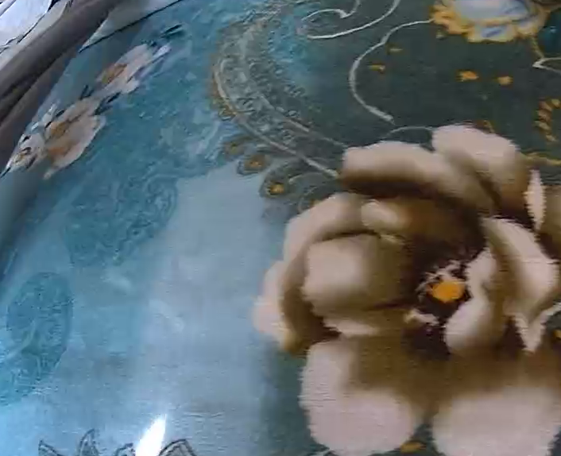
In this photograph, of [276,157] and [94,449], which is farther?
[276,157]

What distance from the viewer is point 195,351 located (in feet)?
0.746

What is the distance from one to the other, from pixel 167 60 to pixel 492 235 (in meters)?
0.328

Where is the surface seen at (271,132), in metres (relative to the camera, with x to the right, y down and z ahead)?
(-0.006, -0.058, 0.293)

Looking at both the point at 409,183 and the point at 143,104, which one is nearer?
the point at 409,183

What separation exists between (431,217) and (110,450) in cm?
19.3

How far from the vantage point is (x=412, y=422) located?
16.6 cm

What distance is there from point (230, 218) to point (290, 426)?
0.396 feet

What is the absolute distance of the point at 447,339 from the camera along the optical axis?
17.7 centimetres

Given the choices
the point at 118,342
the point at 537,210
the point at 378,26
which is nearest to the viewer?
the point at 537,210

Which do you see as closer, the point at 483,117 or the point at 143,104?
the point at 483,117

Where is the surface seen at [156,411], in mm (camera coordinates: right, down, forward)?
(-61, 87, 219)

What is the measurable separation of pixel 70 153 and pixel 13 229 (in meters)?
0.085

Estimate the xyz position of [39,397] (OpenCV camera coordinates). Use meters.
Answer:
(-0.151, 0.098, 0.264)

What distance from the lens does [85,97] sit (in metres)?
0.464

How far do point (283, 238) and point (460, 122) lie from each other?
108 mm

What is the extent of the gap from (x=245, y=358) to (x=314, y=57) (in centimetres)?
20.7

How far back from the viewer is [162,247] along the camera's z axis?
0.915 ft

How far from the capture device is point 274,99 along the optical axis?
1.019 ft

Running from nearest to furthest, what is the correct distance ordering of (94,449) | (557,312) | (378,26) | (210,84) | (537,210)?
1. (557,312)
2. (537,210)
3. (94,449)
4. (378,26)
5. (210,84)

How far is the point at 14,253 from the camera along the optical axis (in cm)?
37.3

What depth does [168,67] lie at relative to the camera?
0.406m

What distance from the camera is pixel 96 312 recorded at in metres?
0.278
